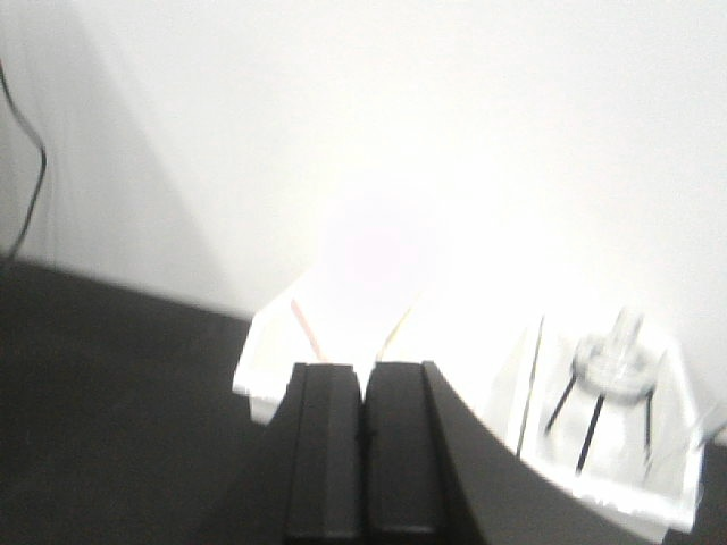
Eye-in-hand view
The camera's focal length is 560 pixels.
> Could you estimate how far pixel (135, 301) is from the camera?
921 millimeters.
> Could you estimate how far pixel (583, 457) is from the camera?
550 millimeters.
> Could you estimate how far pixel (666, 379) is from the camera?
623 millimeters.
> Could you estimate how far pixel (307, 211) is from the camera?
799 millimeters.
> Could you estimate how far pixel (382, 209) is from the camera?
756 millimeters.
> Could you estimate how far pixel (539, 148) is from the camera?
659 millimeters.
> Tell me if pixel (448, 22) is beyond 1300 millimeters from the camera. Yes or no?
No.
